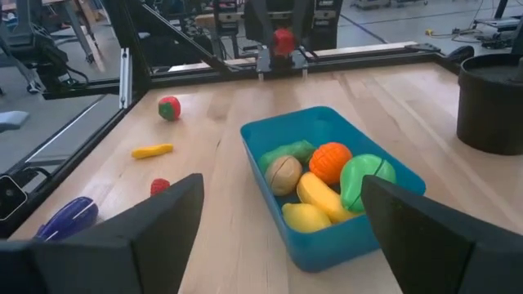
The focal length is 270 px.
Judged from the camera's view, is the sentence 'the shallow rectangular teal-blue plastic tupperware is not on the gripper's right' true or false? false
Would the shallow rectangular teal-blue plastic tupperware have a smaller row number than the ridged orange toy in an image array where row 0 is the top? no
